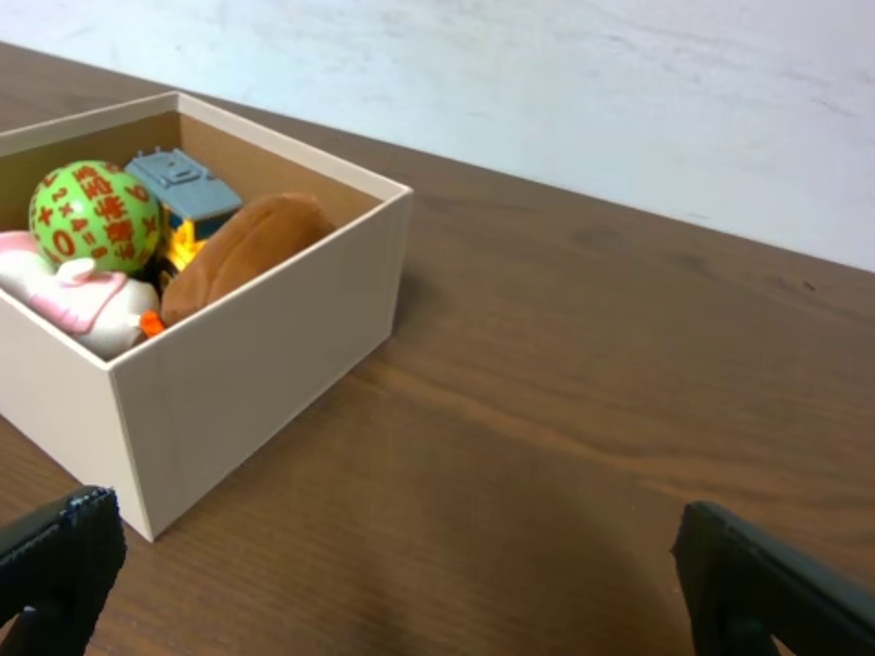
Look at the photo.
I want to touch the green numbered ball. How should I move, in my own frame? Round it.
left: 15 cm; up: 0 cm; forward: 22 cm
